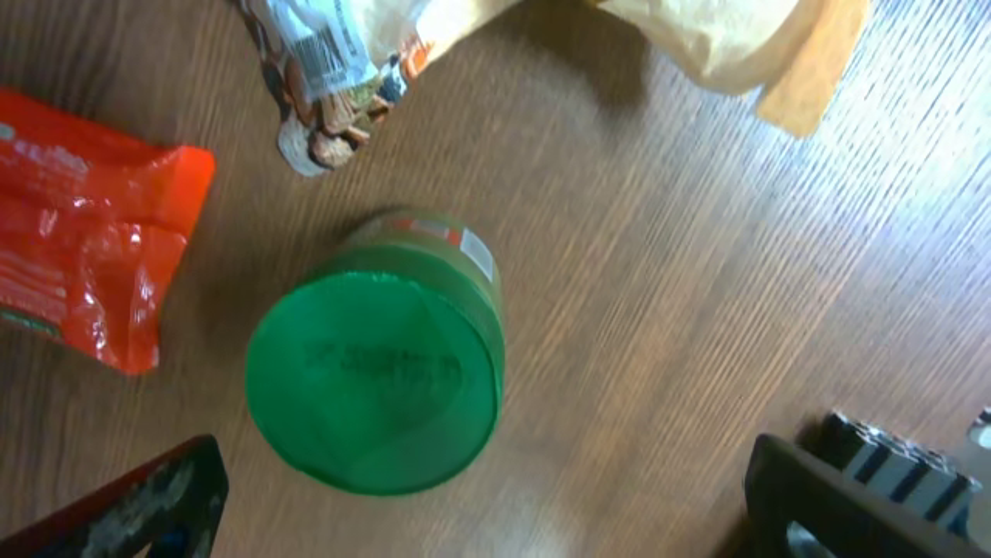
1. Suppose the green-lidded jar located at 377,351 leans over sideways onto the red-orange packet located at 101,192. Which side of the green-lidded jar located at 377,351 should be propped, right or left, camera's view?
Left
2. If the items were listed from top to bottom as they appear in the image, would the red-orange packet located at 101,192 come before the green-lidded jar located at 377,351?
Yes
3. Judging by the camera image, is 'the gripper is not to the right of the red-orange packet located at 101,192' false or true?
False
